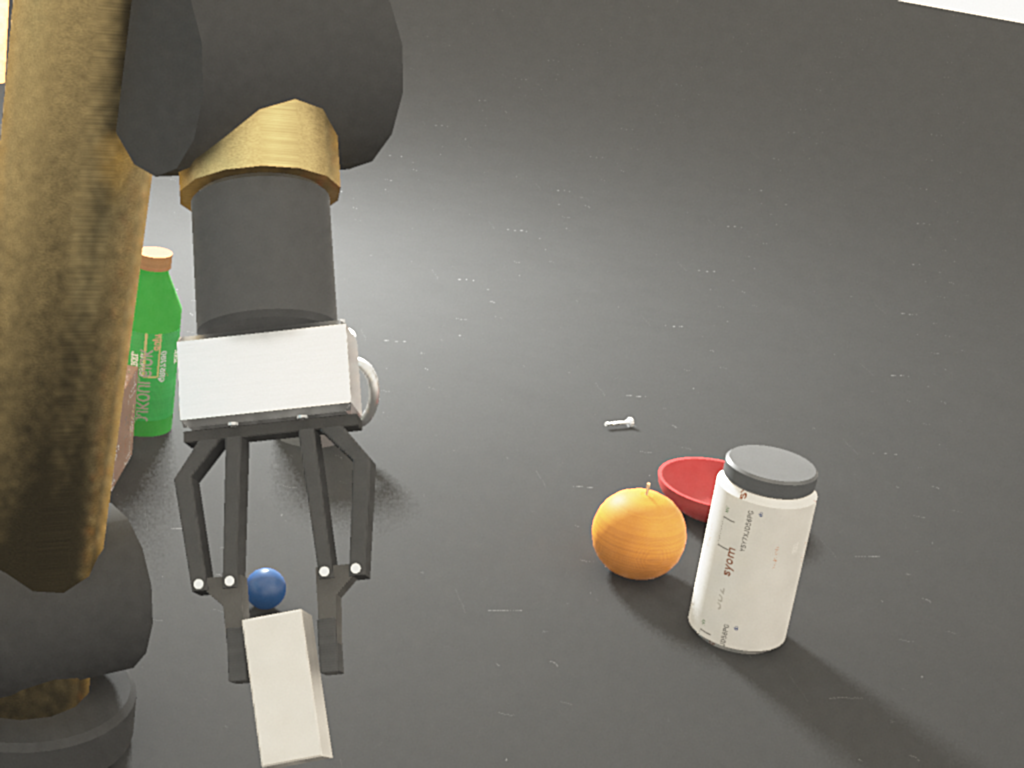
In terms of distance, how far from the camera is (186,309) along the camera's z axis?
1883 millimetres

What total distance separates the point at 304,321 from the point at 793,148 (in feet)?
7.941

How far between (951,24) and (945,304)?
10.206ft

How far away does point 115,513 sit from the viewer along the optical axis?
3.556ft

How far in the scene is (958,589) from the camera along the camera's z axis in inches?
59.36

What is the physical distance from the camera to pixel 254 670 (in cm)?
81.6

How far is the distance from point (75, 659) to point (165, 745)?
102 millimetres

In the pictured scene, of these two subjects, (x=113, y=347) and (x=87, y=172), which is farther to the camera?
(x=113, y=347)

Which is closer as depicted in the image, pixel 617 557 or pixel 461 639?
pixel 461 639

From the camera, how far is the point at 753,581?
1.314 m

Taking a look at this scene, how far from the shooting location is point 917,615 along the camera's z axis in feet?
4.752

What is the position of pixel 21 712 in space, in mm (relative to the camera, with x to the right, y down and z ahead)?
(-295, 198, 1052)

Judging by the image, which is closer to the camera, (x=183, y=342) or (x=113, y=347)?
(x=183, y=342)

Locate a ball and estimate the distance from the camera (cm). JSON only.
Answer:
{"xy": [266, 588], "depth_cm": 127.9}

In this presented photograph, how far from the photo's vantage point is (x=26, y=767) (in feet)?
3.394

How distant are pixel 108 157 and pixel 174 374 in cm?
65.8

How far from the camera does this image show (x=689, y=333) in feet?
6.768

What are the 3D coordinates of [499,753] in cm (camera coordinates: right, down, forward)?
(-0.8, 24.5, 116.2)

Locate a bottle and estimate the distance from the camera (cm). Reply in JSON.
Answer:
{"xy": [155, 343], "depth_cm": 152.6}
